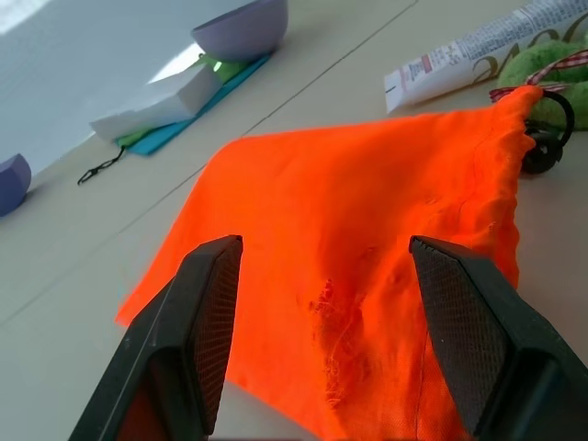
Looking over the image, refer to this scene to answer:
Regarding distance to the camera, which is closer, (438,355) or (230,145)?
(438,355)

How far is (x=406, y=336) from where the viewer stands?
0.322 ft

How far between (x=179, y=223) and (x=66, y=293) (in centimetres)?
11.5

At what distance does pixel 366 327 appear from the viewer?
10.8 centimetres

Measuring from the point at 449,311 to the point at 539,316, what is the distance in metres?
0.019

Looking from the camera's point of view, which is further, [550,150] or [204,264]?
[550,150]

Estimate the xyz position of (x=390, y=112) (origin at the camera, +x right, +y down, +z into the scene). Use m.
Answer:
(0.063, -0.071, 0.235)

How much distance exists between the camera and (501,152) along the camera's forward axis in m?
0.123

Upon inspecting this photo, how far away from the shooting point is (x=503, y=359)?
0.201 ft

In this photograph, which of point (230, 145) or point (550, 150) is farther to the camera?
point (230, 145)

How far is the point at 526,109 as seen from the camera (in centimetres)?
13.1

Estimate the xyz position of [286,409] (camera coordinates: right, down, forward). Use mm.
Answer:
(-2, 60, 116)

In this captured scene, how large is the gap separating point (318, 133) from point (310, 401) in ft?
0.427

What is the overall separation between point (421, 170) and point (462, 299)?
0.079 m

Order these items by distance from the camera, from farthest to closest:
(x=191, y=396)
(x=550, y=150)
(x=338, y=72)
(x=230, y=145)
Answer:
1. (x=338, y=72)
2. (x=230, y=145)
3. (x=550, y=150)
4. (x=191, y=396)

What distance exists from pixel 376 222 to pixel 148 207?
0.771ft

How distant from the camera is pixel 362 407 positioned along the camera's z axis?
0.317ft

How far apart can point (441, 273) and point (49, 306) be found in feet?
0.891

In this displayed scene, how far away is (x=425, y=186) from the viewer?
0.451ft

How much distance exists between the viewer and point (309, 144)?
0.186 meters

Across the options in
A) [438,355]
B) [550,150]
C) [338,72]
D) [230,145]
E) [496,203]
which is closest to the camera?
[438,355]

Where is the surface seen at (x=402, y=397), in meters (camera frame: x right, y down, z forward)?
(0.027, 0.043, 0.089)

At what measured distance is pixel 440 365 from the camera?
8.7cm
